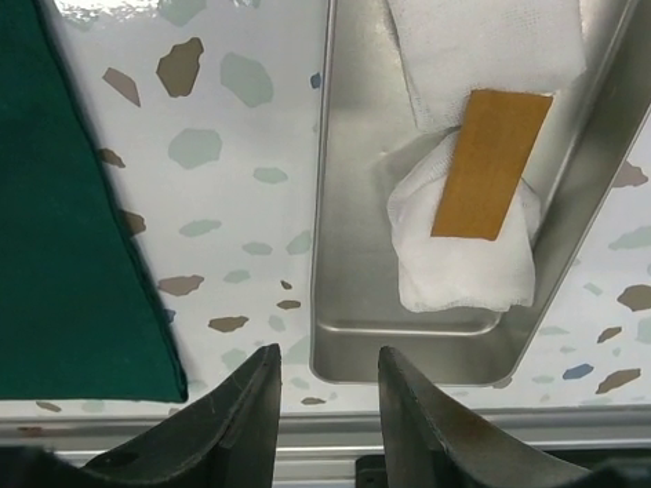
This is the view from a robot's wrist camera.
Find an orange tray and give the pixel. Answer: I don't see an orange tray.
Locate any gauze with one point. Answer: [475, 36]
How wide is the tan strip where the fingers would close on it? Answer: 24 mm
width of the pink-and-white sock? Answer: I can't see the pink-and-white sock here.
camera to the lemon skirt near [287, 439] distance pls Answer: This photo doesn't show any lemon skirt.
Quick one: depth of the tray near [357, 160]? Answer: 187 mm
